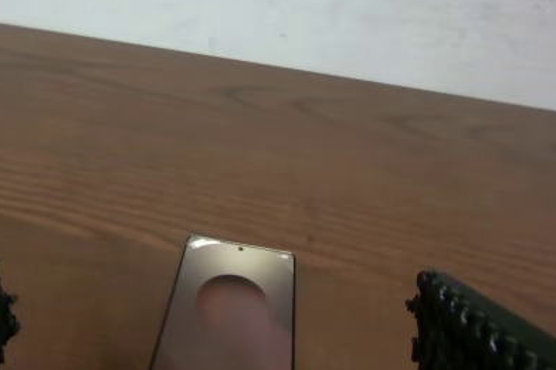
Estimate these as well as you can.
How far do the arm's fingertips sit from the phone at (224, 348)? 192 mm.
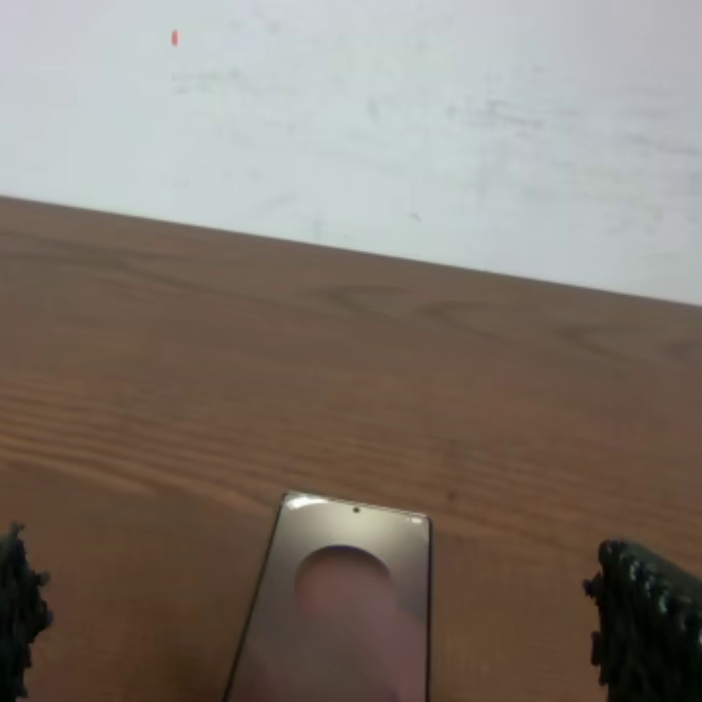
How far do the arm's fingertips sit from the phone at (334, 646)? 192 mm.
